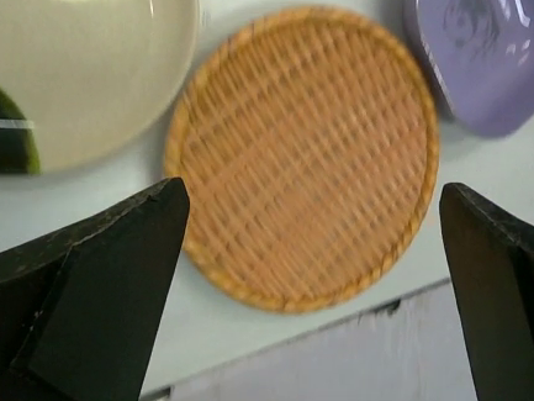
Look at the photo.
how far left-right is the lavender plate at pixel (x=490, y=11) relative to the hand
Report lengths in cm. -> From here, 12.5 cm to the right.
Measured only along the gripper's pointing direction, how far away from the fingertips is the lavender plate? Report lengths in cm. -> 22.0 cm.
